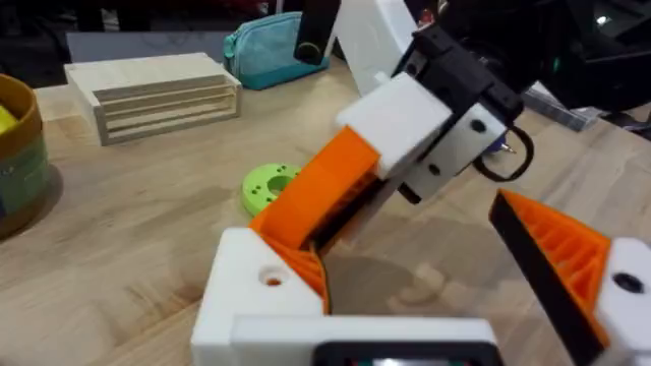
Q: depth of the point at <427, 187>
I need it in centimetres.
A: Roughly 21.2cm.
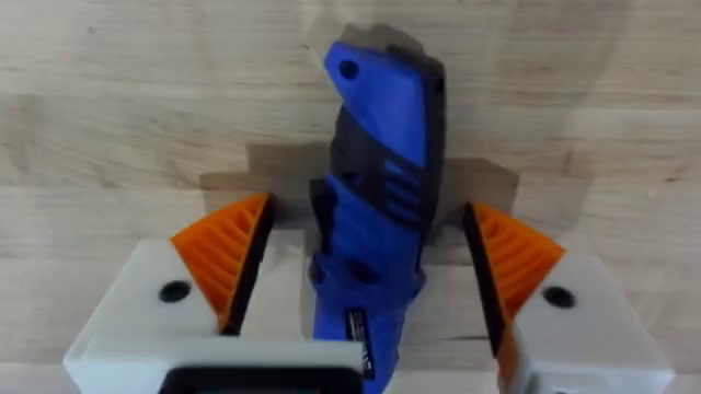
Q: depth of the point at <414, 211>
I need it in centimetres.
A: Roughly 17.9cm.
